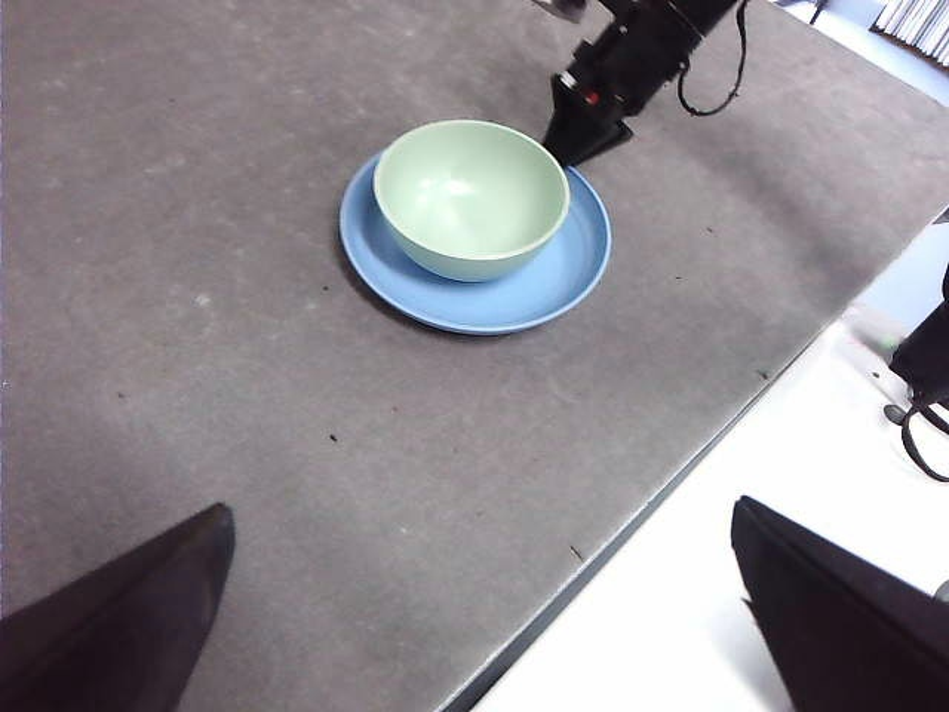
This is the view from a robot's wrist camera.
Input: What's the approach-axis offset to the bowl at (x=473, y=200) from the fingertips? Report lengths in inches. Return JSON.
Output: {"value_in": 17.4}
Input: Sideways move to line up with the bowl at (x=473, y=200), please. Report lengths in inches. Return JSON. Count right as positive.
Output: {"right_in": -0.4}
